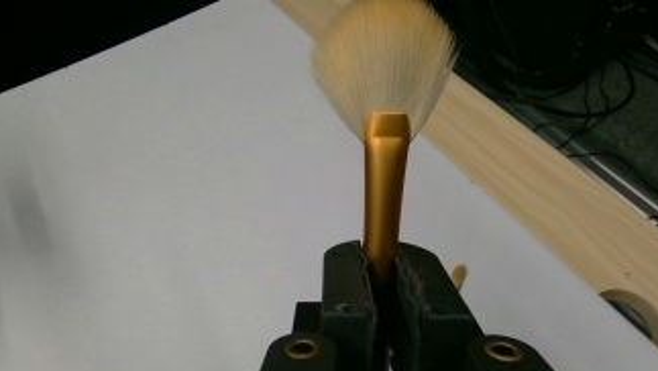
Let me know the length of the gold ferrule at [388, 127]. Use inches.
1.4 in
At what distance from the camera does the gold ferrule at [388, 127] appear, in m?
0.086 m
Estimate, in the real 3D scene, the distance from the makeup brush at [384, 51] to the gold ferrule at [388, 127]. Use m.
0.015 m
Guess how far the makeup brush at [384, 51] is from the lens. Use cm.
8.7 cm
